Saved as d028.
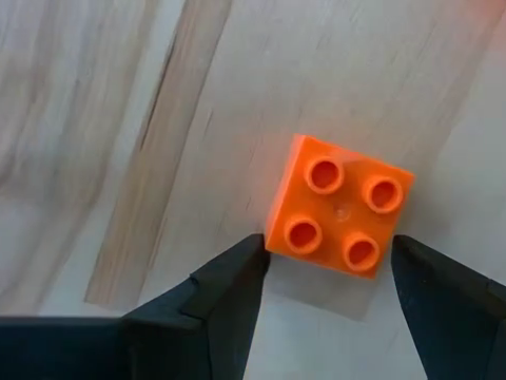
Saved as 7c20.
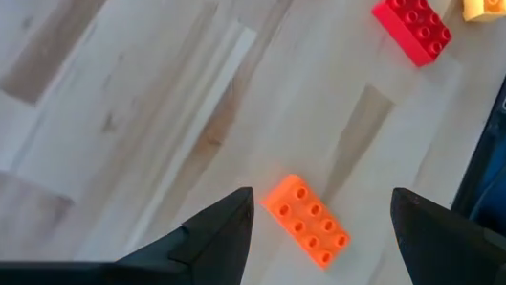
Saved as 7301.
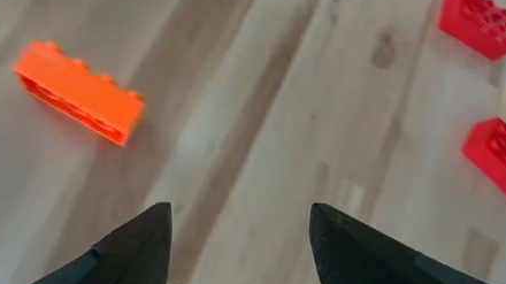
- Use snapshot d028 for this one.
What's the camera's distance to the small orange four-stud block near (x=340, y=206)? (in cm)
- 9.4 cm
